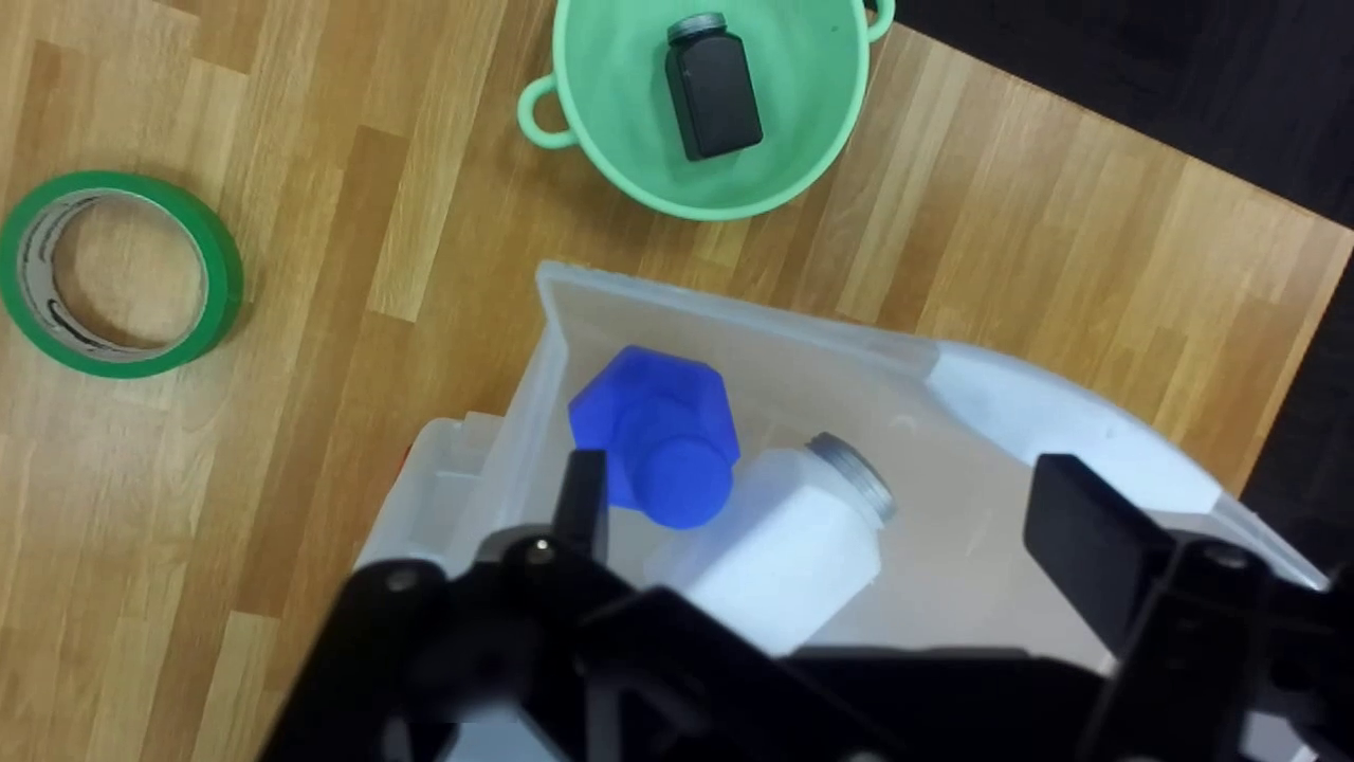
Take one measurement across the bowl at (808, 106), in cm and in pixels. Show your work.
True span ≈ 17.2 cm
Edges: (516, 111), (860, 111)
Apparent span = 860 − 516 = 344 px
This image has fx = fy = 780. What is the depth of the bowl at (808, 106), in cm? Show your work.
Depth = focal length × true span / apparent span = 780 × 17.2 / 344 = 39.0 cm
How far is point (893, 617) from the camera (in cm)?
26.0
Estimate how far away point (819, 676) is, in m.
0.09
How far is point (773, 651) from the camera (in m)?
0.21
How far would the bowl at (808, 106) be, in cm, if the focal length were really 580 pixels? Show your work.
Depth = focal length × true span / apparent span = 580 × 17.2 / 344 = 29.0 cm
